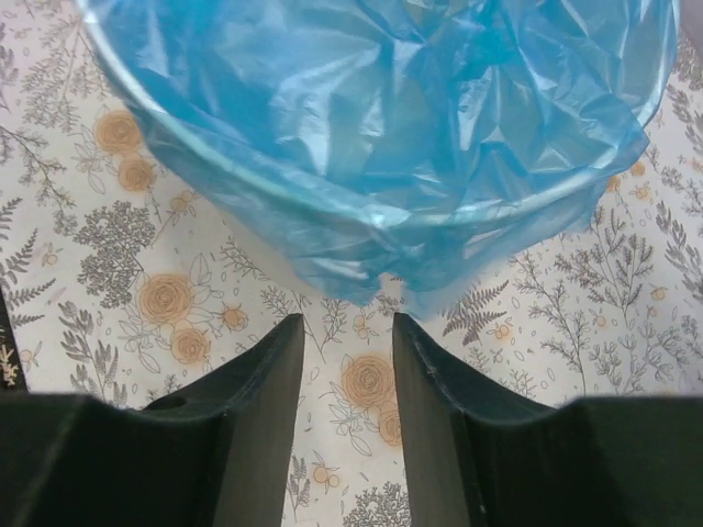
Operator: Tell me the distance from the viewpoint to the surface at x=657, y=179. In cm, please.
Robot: 42.3cm.
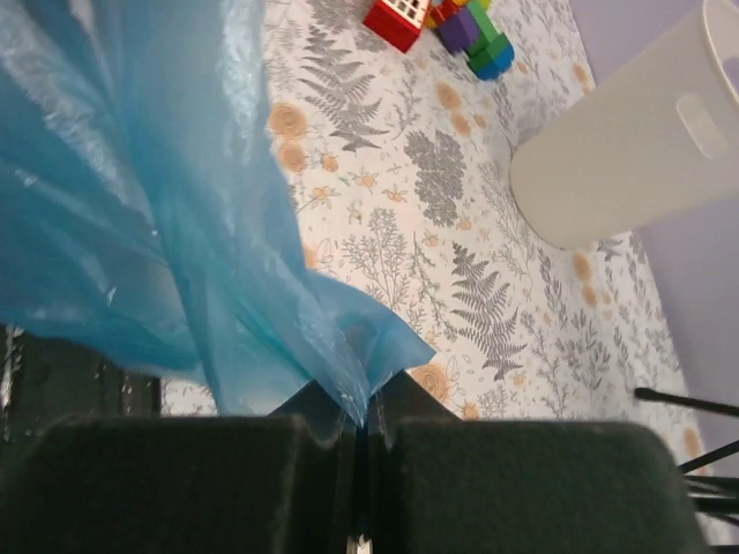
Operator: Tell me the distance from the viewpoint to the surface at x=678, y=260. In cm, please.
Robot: 68.6cm.
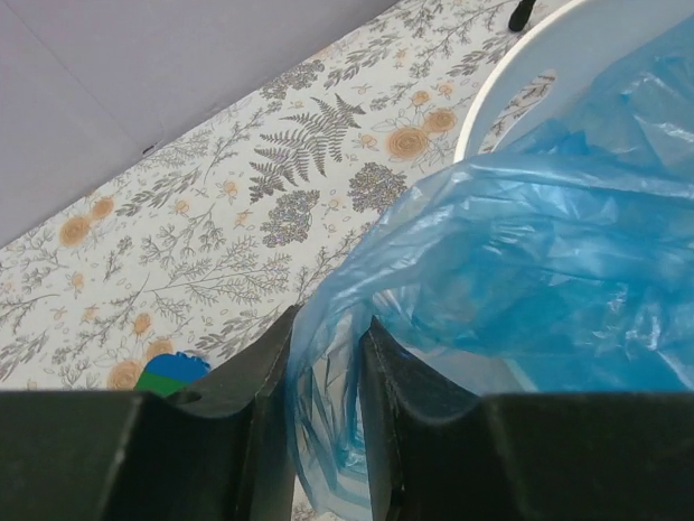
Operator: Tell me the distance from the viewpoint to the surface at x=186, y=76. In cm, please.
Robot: 48.2cm.
